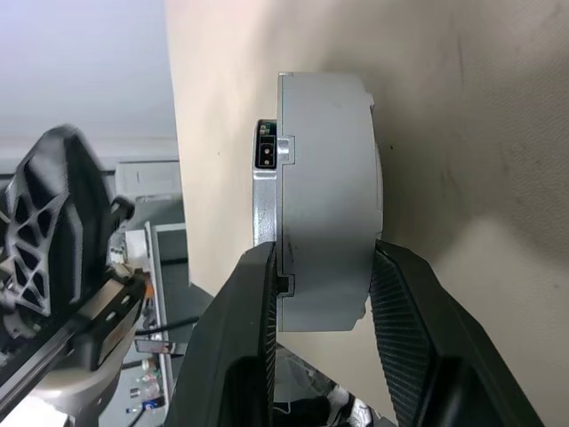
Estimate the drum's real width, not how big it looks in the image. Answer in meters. 0.035 m
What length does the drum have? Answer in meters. 0.077 m
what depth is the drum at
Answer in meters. 0.087 m
